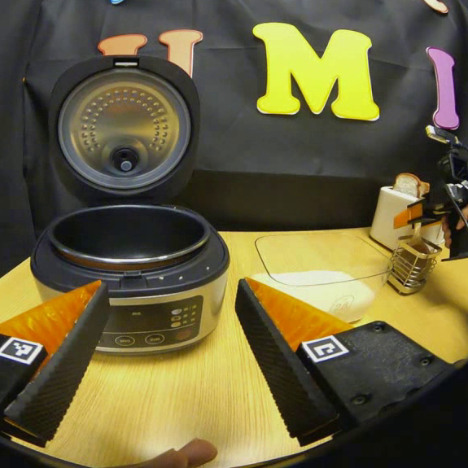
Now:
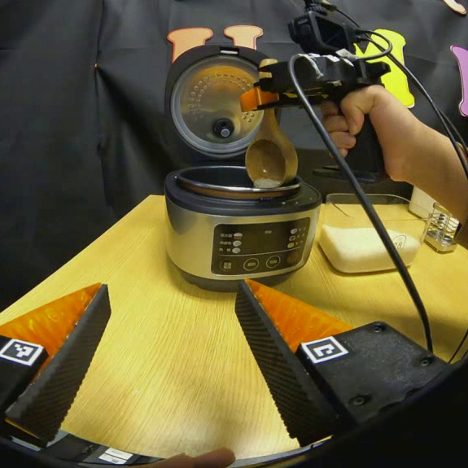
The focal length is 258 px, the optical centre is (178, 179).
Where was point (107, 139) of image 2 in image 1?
[33, 159]
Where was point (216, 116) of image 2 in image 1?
[116, 145]
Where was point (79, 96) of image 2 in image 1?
[5, 113]
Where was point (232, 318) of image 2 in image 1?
[113, 390]
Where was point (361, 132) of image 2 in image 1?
moved
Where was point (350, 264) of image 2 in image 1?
hidden
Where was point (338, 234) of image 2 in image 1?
hidden
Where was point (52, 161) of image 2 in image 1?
out of view
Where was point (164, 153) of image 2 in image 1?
hidden
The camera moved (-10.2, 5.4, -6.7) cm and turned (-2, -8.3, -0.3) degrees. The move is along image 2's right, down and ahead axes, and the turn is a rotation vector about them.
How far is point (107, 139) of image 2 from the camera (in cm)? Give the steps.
Match in image 1: (33, 159)
Lens distortion: too large to triangulate
Estimated depth ≈ 81.4 cm
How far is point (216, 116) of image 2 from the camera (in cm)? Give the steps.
Match in image 1: (116, 145)
Lens distortion: too large to triangulate
Estimated depth ≈ 43.3 cm
